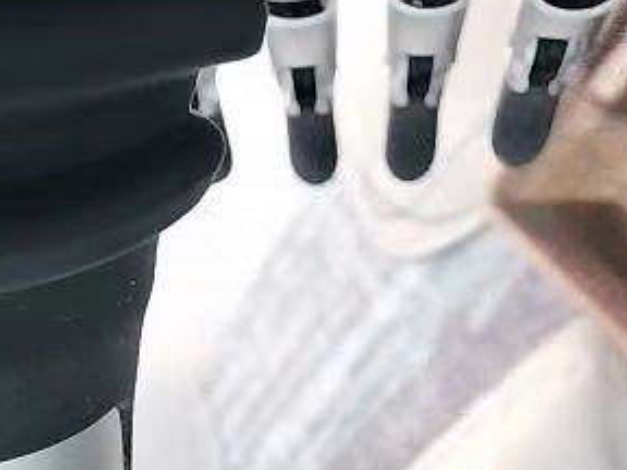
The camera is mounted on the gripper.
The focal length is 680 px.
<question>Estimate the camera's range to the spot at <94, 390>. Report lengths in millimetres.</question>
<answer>Maybe 69 millimetres.</answer>
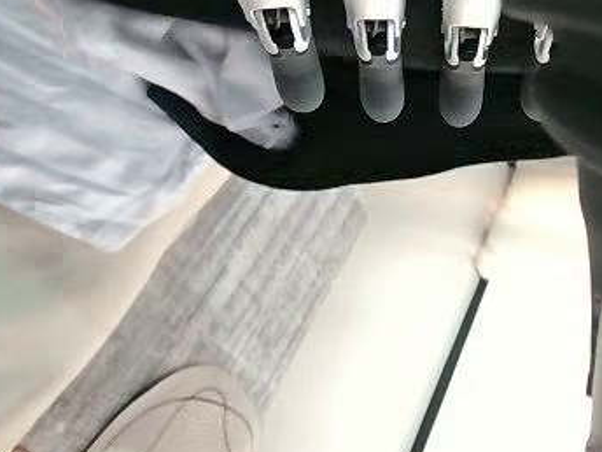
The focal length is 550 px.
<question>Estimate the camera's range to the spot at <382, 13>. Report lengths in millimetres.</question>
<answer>Maybe 133 millimetres.</answer>
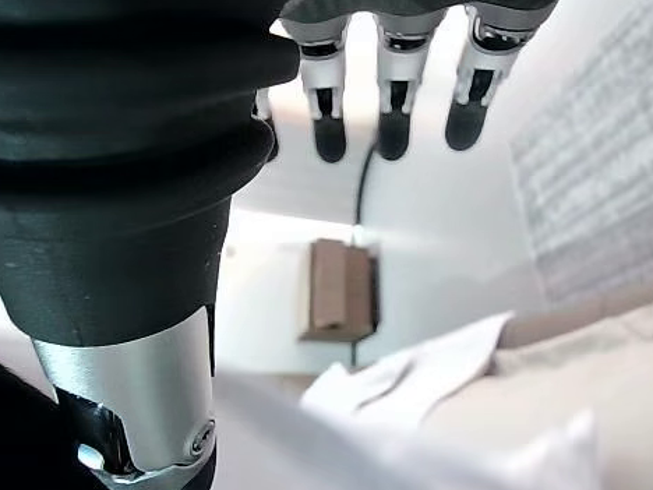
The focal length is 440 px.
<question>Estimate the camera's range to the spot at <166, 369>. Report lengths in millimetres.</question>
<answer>Maybe 71 millimetres.</answer>
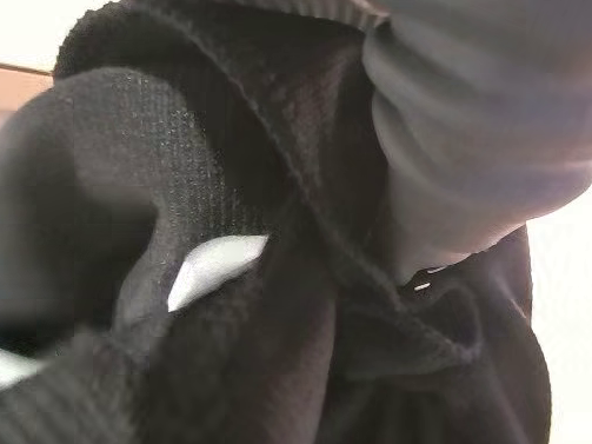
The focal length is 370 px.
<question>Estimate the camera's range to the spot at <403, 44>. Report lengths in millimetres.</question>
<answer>Maybe 61 millimetres.</answer>
